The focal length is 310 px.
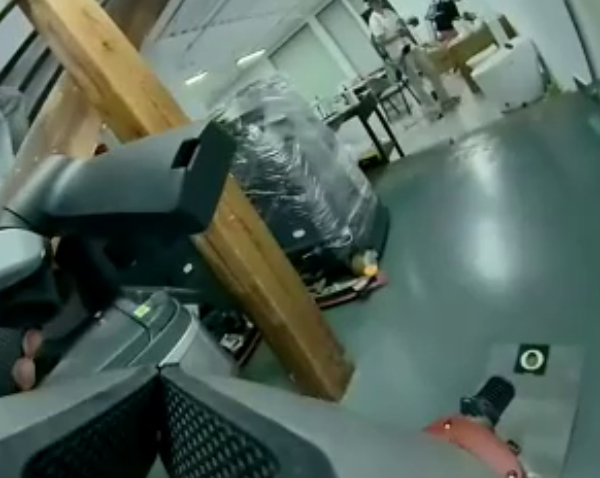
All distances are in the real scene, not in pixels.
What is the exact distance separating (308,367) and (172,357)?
1.665 ft

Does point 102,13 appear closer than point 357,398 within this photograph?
Yes

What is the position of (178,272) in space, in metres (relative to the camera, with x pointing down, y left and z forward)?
(0.158, 0.515, 1.290)

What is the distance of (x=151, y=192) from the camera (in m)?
0.10

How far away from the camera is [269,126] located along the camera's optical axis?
1.25m

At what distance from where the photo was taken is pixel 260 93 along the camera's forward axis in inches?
48.82

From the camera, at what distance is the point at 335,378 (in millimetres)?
1046

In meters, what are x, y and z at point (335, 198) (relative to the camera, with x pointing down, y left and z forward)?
(-0.172, -0.155, 1.424)

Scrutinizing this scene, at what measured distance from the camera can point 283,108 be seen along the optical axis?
1.30m

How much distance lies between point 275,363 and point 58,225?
132.5 centimetres

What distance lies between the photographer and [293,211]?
1.37 m

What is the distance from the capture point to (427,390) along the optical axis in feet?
3.04

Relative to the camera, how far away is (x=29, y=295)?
109 millimetres

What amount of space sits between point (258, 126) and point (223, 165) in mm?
1194

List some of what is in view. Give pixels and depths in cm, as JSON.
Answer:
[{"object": "nozzle", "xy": [120, 188], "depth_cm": 11.5}]

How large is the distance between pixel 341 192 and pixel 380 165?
4.985 ft

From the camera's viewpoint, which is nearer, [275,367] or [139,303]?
[139,303]

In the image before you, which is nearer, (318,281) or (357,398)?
(357,398)
